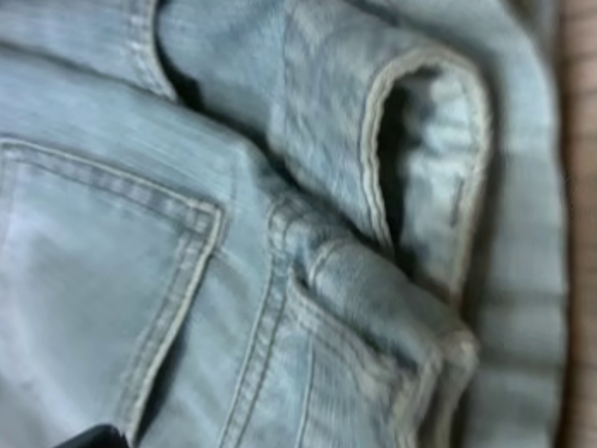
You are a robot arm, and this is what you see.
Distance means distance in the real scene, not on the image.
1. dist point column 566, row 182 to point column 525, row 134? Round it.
Around 2 cm.
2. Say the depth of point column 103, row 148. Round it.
Around 20 cm.
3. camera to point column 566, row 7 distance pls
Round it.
Around 13 cm.
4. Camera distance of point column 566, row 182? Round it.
Around 13 cm.
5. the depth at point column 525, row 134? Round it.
Around 13 cm.
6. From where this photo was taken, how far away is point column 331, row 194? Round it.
Around 14 cm.
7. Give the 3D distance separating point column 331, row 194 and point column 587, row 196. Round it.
Around 6 cm.
